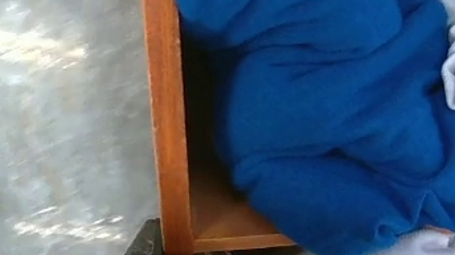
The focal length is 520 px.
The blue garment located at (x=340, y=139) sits 6 cm from the gripper's fingertips.
